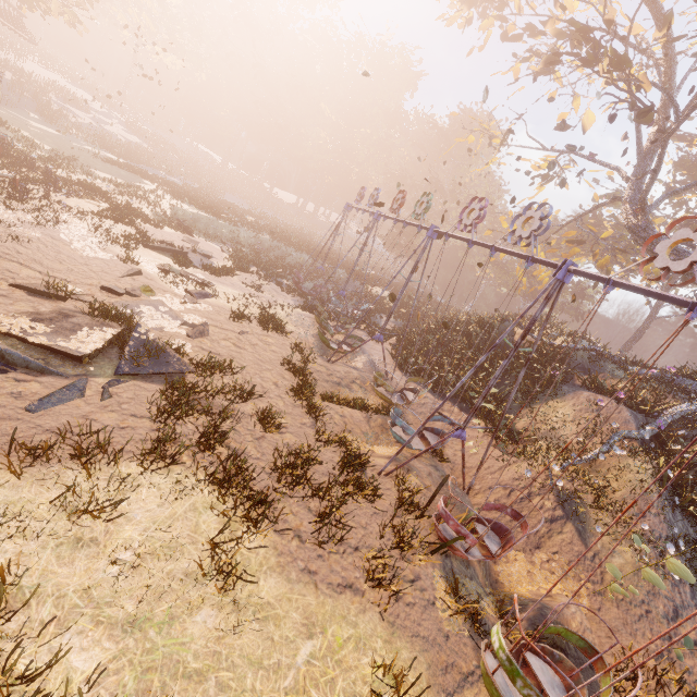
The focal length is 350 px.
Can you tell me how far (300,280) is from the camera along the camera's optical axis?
2295 cm

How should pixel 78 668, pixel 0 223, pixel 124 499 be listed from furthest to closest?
pixel 0 223, pixel 124 499, pixel 78 668

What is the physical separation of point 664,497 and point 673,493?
1.84ft

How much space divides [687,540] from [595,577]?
3.67 meters

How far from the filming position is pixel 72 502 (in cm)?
487

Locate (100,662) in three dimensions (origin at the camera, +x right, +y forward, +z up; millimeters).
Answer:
(-2372, 3336, -3008)

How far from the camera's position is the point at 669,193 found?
16953mm

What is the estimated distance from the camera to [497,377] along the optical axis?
817 cm

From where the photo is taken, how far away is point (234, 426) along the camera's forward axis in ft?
24.9

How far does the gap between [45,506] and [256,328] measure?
9392 millimetres

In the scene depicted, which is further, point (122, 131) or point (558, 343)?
point (122, 131)

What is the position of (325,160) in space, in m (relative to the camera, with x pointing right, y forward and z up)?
(-4.81, 71.56, 38.58)

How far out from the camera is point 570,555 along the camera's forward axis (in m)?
9.29

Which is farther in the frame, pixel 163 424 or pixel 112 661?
pixel 163 424

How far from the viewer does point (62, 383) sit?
6723mm

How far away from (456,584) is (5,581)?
21.2ft

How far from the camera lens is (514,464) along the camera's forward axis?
11531 millimetres

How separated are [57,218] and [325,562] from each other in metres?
16.2

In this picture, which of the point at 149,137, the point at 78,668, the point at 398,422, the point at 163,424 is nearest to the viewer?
the point at 78,668

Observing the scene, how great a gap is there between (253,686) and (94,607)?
6.63 ft

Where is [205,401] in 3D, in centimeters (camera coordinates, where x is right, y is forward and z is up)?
(-335, 816, -124)

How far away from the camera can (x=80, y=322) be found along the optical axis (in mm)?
8547

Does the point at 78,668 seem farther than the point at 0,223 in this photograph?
No
